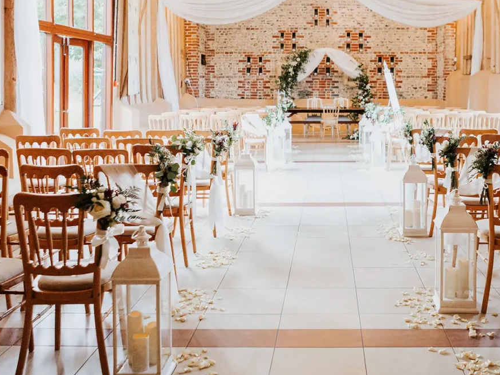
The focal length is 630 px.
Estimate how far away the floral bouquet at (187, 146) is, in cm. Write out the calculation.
Edges: (174, 135), (194, 164)
Real size ≈ 26.2 cm
Size in the image = √((194 − 174)² + (164 − 135)²) = 35 px
Depth = focal length × real size ÷ size in the image = 630 × 26.2 ÷ 35 = 471.6 cm
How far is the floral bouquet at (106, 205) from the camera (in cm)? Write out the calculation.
Edges: (77, 193), (136, 212)
Real size ≈ 27.8 cm
Size in the image = √((136 − 77)² + (212 − 193)²) = 62 px
Depth = focal length × real size ÷ size in the image = 630 × 27.8 ÷ 62 = 282.5 cm
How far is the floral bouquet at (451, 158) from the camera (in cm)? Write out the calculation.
Edges: (458, 137), (450, 190)
Real size ≈ 36.8 cm
Size in the image = √((458 − 450)² + (190 − 137)²) = 54 px
Depth = focal length × real size ÷ size in the image = 630 × 36.8 ÷ 54 = 429.3 cm
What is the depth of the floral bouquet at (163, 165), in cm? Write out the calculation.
Edges: (159, 144), (170, 187)
Real size ≈ 27.7 cm
Size in the image = √((170 − 159)² + (187 − 144)²) = 44 px
Depth = focal length × real size ÷ size in the image = 630 × 27.7 ÷ 44 = 396.6 cm
